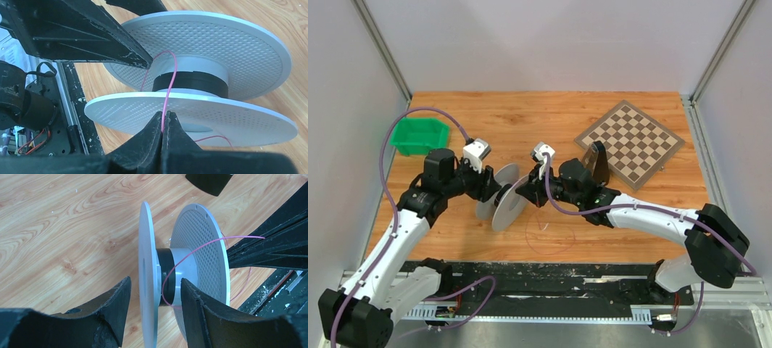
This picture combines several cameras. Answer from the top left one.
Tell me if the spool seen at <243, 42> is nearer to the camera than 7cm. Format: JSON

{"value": false}

